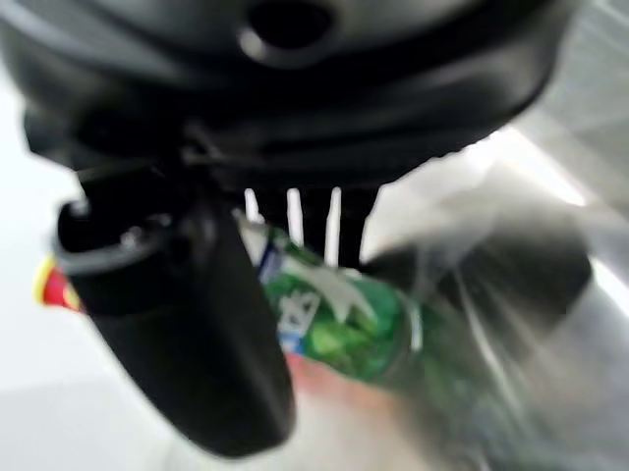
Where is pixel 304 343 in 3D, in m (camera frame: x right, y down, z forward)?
(-0.004, 0.038, 0.114)

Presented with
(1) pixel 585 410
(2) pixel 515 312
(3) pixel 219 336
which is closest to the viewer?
(3) pixel 219 336

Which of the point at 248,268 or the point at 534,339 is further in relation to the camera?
the point at 534,339

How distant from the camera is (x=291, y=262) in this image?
4.40 inches

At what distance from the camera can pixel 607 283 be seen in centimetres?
9.6

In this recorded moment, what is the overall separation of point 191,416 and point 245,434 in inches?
0.66

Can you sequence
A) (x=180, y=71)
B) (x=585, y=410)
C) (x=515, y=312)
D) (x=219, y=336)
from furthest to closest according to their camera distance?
1. (x=515, y=312)
2. (x=585, y=410)
3. (x=219, y=336)
4. (x=180, y=71)

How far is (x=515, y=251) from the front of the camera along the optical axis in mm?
125

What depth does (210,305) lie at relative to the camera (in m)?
0.062

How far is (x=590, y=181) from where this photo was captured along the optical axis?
10.8cm

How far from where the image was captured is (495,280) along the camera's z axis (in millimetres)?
128

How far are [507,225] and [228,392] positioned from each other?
0.129 metres

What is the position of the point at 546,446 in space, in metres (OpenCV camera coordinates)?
(0.079, 0.069, 0.100)

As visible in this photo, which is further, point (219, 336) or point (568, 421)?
point (568, 421)

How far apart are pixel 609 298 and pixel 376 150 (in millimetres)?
96

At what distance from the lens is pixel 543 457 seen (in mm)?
100

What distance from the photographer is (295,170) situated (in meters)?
0.065

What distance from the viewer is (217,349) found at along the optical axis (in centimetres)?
6.6

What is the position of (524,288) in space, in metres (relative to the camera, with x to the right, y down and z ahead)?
(0.083, 0.017, 0.117)

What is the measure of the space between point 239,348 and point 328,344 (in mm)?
54

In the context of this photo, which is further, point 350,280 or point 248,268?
point 350,280

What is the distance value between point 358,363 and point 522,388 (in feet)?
0.195

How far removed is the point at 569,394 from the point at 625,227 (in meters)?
0.058
